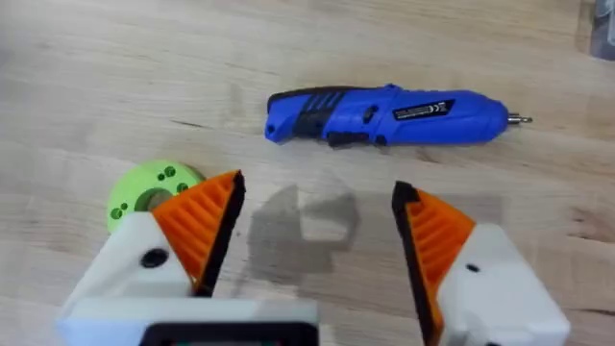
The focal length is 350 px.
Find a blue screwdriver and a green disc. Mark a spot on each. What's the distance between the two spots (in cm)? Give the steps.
Blue screwdriver: at (385, 114), depth ≈ 28.5 cm
Green disc: at (144, 187), depth ≈ 30.6 cm
Offset in the image plane ≈ 21.4 cm
Depth offset = 30.6 - 28.5 = 2.1 cm
Distance = √(offset in the image plane² + depth offset²) = √(21.4² + 2.1²) = 21.5 cm
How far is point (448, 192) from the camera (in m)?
0.315
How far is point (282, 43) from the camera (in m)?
0.346
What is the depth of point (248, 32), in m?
0.350
